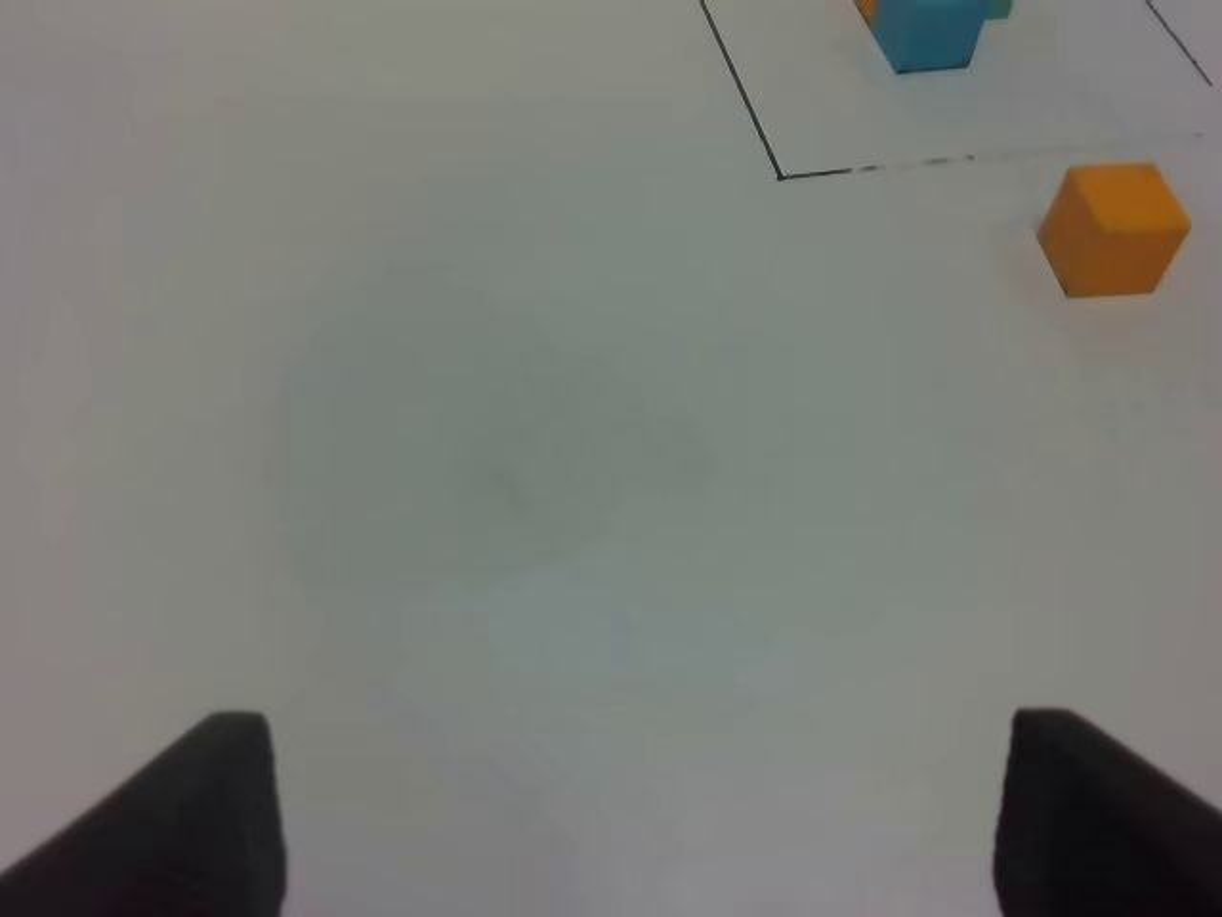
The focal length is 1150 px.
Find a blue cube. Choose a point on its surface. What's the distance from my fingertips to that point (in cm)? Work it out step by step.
Where the fingertips would meet: pixel (652, 748), depth: about 12.4 cm
Blue cube: pixel (923, 33), depth: about 57.2 cm
Ahead = object depth - fingertip depth = 57.2 - 12.4 = 44.8 cm
Right of the fingertips: about 14.4 cm
Down from the fingertips: about -24.2 cm
Distance = sqrt(ahead^2 + right^2 + down^2) = sqrt(44.8^2 + 14.4^2 + (-24.2)^2) = 52.9 cm
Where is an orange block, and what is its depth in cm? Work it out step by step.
Position in the image: (1114, 230)
Edge pixels: (1111, 164), (1118, 294)
Span in the image = sqrt((1118 - 1111)^2 + (294 - 164)^2) = 130 px
True span: about 5.4 cm
Depth = focal length * true span / span in the image = 1150 * 5.4 / 130 = 47.8 cm
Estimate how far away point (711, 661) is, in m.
0.383
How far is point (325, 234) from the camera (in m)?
0.494
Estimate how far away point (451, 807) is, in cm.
34.9
